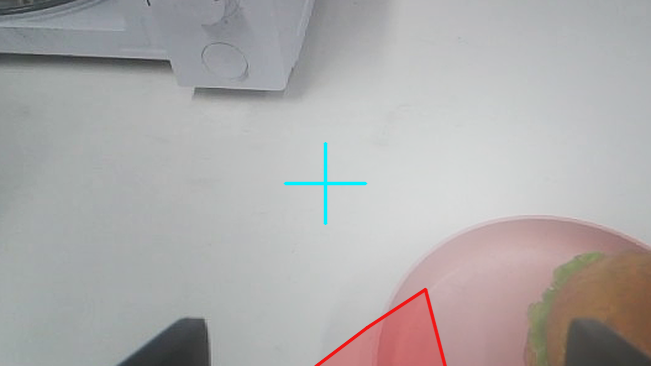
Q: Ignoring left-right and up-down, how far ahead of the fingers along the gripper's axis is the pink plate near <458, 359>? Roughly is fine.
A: It's 21 cm.
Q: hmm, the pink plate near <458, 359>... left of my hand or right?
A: Hmm, right.
